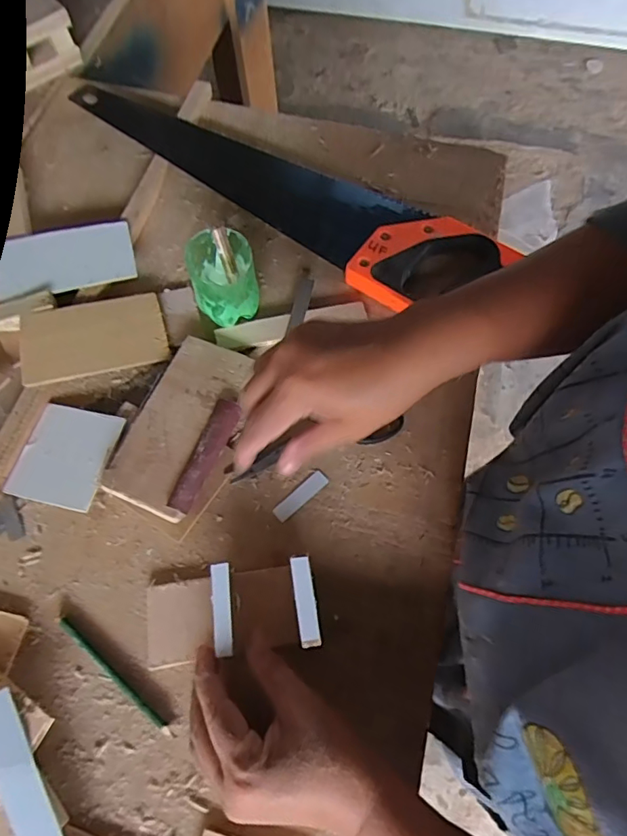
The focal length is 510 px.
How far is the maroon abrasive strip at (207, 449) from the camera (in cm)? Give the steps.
Edges: (234, 399), (177, 512)
True span across the line of sight: about 9.9 cm
Span in the image = sqrt((234 - 177)^2 + (512 - 399)^2) = 127 px
Distance = focal length * true span / span in the image = 510 * 9.9 / 127 = 39.8 cm
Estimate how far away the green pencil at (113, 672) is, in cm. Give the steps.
Edges: (59, 619), (172, 736)
True span across the line of sight: about 11.6 cm
Span in the image = sqrt((172 - 59)^2 + (736 - 619)^2) = 163 px
Distance = focal length * true span / span in the image = 510 * 11.6 / 163 = 36.3 cm
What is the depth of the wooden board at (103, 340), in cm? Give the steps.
Edges: (19, 353), (165, 327)
True span across the line of sight: about 13.3 cm
Span in the image = sqrt((165 - 19)^2 + (353 - 327)^2) = 148 px
Distance = focal length * true span / span in the image = 510 * 13.3 / 148 = 45.8 cm
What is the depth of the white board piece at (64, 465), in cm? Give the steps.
Edges: (83, 410), (44, 504)
True span across the line of sight: about 8.5 cm
Span in the image = sqrt((83 - 44)^2 + (504 - 410)^2) = 102 px
Distance = focal length * true span / span in the image = 510 * 8.5 / 102 = 42.5 cm
